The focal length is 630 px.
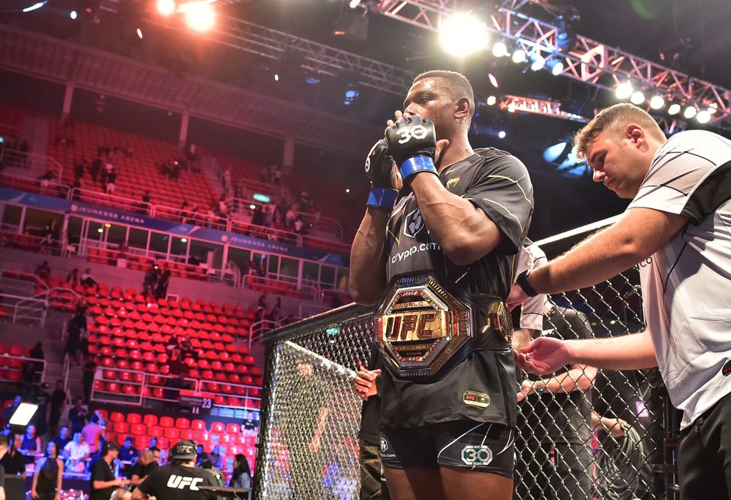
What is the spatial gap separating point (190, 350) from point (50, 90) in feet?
37.5

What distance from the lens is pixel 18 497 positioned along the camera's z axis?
6609mm

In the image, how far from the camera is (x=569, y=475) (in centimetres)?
241

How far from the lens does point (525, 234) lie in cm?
162

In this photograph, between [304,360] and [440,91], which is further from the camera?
[304,360]

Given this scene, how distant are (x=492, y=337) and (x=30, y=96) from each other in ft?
73.5

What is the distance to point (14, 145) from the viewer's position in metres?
18.1

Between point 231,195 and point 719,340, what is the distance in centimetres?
1950

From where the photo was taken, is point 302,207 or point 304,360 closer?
point 304,360

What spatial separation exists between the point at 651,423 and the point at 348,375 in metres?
1.75

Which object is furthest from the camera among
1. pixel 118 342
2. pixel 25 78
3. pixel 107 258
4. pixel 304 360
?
pixel 25 78

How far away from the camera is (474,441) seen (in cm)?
141

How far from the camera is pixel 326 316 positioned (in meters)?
3.08

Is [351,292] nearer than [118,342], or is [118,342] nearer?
[351,292]

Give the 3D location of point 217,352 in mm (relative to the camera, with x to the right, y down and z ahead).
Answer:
(-3553, 2467, 15070)

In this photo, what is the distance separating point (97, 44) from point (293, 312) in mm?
9916

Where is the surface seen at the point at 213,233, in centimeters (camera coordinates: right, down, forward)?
(-440, -47, 1819)

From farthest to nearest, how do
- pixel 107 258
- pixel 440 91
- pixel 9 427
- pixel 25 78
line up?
pixel 25 78
pixel 107 258
pixel 9 427
pixel 440 91

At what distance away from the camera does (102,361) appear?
13.4m

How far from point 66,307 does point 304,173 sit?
34.9ft

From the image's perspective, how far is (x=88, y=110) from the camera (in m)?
20.9

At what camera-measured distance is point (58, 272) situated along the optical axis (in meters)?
15.8

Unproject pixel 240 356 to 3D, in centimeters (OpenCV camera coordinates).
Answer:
(-306, 260, 1541)
